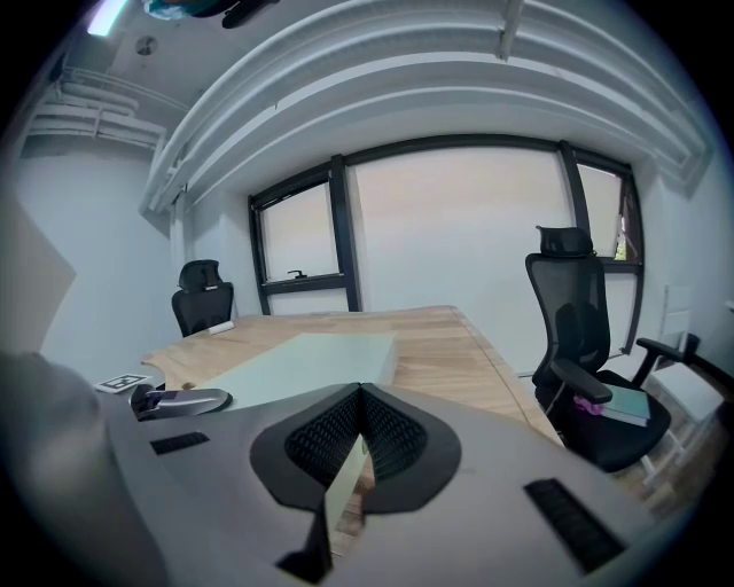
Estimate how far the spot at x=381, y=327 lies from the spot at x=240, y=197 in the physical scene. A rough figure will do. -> approximately 168 centimetres
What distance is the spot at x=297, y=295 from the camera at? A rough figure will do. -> approximately 139 centimetres
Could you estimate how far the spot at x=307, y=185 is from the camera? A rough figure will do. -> approximately 117 centimetres
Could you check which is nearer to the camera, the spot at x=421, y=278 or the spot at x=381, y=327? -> the spot at x=381, y=327
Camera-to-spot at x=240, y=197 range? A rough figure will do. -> approximately 124 centimetres
